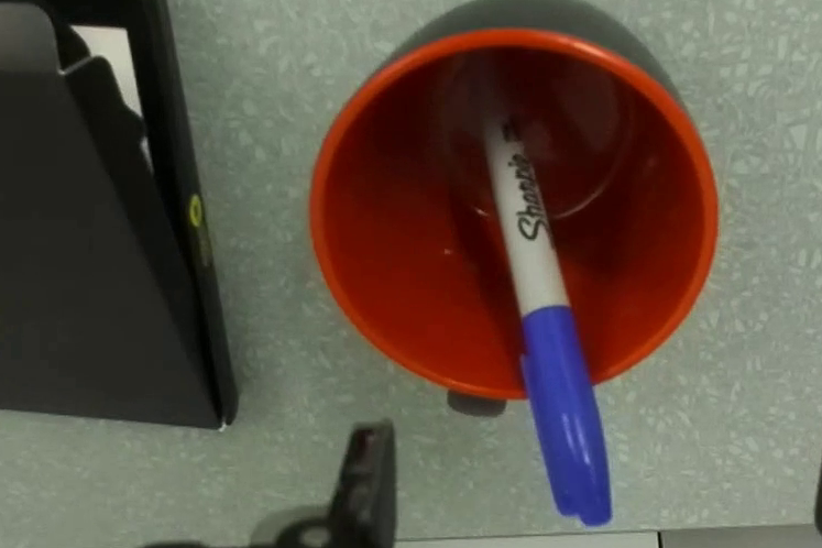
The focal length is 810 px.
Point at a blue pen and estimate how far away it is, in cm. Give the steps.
Location: (566, 412)
Edges: (522, 332), (574, 319)
Apparent size = √((574 − 522)² + (332 − 319)²) = 54 px
Physical size ≈ 1.3 cm
Distance from the camera = focal length × physical size ÷ apparent size = 810 × 1.3 ÷ 54 = 19.5 cm
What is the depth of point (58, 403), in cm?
31.4
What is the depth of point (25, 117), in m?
0.205
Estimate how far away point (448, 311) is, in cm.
22.1
